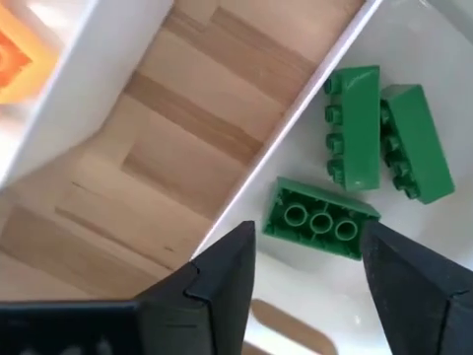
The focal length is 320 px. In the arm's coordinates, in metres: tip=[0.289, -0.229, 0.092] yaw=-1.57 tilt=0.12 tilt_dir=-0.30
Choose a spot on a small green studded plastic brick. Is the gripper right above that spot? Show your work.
Small green studded plastic brick: at (415, 159)
Going straight down, the gripper lands at: (293, 169)
Offset right in the picture ~ 0.064 m
Offset up in the picture ~ 0.012 m
Picture right, in the arm's axes = (cos(yaw), sin(yaw)) = (cos(-1.57), sin(-1.57)) = (0.001, -1.000)
Picture up, in the arm's axes = (-sin(yaw), cos(yaw)) = (1.000, 0.001)
Move = offset right * picture right + offset up * picture up = 0.064 * (0.001, -1.000) + 0.012 * (1.000, 0.001) = (0.012, -0.064) m
Target = tip + move = (0.289, -0.229) + (0.012, -0.064) = (0.301, -0.293) m
Distance to move = sqrt(0.012**2 + (-0.064)**2) = 0.065 m
Lined up (within 0.02 m)? 0.065 >= 0.02, so no
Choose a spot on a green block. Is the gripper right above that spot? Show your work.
Green block: at (316, 218)
Going straight down, the gripper lands at: (293, 169)
Offset right in the picture ~ 0.014 m
Offset up in the picture ~ -0.029 m
Picture right, in the arm's axes = (cos(yaw), sin(yaw)) = (cos(-1.57), sin(-1.57)) = (0.001, -1.000)
Picture up, in the arm's axes = (-sin(yaw), cos(yaw)) = (1.000, 0.001)
Move = offset right * picture right + offset up * picture up = 0.014 * (0.001, -1.000) + (-0.029) * (1.000, 0.001) = (-0.029, -0.014) m
Target = tip + move = (0.289, -0.229) + (-0.029, -0.014) = (0.260, -0.243) m
Distance to move = sqrt((-0.029)**2 + (-0.014)**2) = 0.032 m
Lined up (within 0.02 m)? 0.032 >= 0.02, so no
